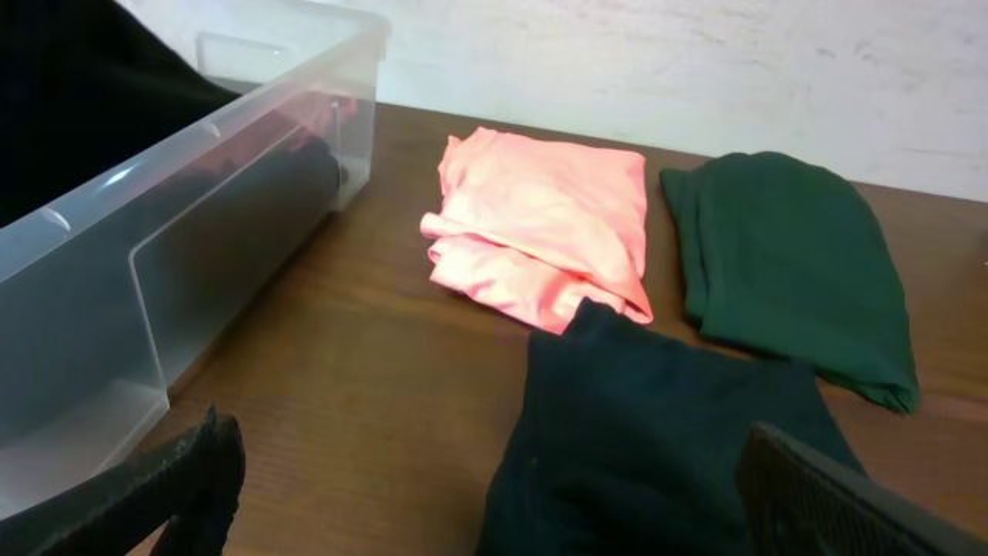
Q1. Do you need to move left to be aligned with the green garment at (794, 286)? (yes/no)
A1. No

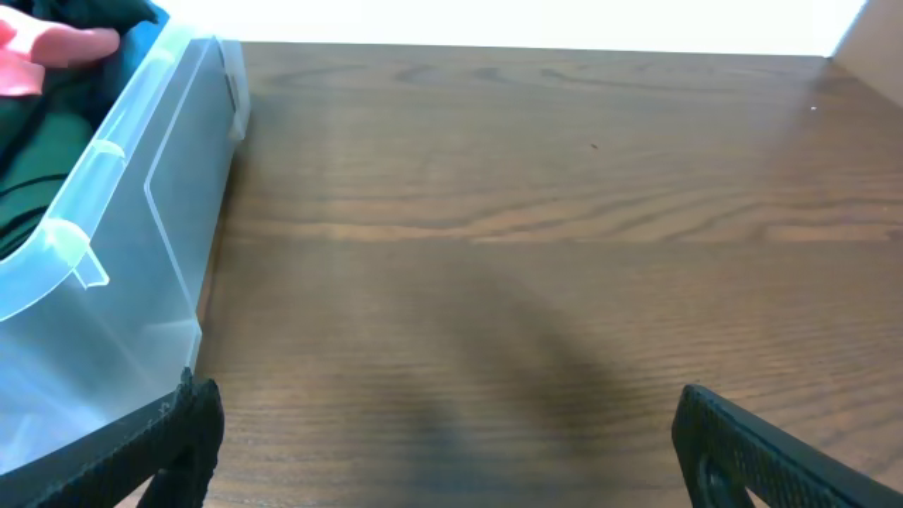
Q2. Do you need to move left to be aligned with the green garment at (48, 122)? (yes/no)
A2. Yes

